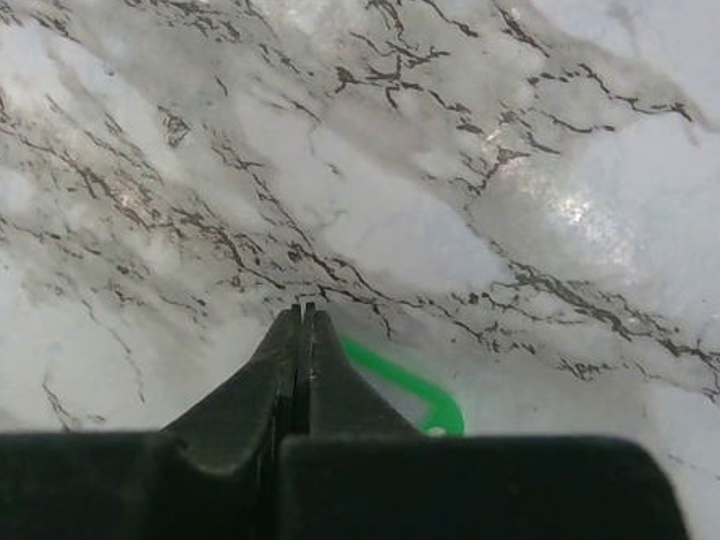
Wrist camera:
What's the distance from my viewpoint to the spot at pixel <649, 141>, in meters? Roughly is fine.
0.15
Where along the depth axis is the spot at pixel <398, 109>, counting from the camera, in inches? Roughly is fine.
6
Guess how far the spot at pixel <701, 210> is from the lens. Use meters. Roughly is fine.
0.15
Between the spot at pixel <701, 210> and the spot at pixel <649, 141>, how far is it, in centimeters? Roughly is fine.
2
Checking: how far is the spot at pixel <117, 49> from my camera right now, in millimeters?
148
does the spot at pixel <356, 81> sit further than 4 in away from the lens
yes
